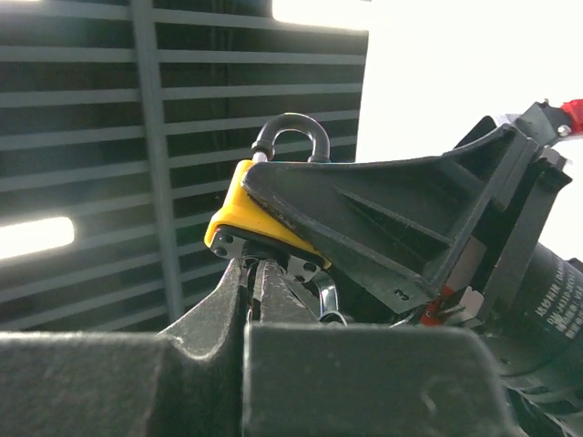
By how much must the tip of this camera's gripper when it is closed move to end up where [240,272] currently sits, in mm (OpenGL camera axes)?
(-3, 2, 23)

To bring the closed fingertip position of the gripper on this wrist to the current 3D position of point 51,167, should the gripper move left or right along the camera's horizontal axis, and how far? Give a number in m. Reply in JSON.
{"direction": "left", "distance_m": 1.322}

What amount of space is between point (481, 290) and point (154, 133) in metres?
2.429

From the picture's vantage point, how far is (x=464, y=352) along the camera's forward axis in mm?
33

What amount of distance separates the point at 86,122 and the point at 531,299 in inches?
94.52

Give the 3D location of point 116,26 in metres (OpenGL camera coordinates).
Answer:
(-0.928, 1.013, -2.046)

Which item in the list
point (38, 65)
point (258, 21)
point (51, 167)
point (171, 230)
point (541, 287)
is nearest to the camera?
point (541, 287)

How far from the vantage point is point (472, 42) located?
59.4cm

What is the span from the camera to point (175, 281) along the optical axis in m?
2.802

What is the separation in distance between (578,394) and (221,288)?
0.144 m

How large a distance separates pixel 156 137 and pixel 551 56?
85.88 inches

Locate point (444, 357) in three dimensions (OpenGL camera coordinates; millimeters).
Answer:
(12, -11, -32)

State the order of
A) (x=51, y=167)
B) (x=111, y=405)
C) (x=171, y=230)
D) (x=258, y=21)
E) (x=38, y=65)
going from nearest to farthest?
(x=111, y=405) < (x=38, y=65) < (x=51, y=167) < (x=258, y=21) < (x=171, y=230)

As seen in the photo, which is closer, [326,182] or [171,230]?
[326,182]

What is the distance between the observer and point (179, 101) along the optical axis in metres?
2.380

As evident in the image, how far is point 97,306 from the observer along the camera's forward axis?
102.20 inches

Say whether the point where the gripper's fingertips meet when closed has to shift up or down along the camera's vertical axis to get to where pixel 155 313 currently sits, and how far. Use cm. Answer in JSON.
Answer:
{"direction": "down", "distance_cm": 68.5}

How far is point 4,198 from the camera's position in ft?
6.757

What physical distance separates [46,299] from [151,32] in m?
1.721

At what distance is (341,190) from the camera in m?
0.154

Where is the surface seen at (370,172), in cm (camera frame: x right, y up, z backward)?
(3.1, 1.8, -15.9)

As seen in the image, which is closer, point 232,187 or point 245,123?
point 232,187

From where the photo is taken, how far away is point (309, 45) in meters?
2.648

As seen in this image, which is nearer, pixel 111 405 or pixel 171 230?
pixel 111 405

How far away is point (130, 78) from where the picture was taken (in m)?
2.172

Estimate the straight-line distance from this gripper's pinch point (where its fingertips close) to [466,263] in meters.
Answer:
0.079

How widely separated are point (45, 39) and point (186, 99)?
775 mm
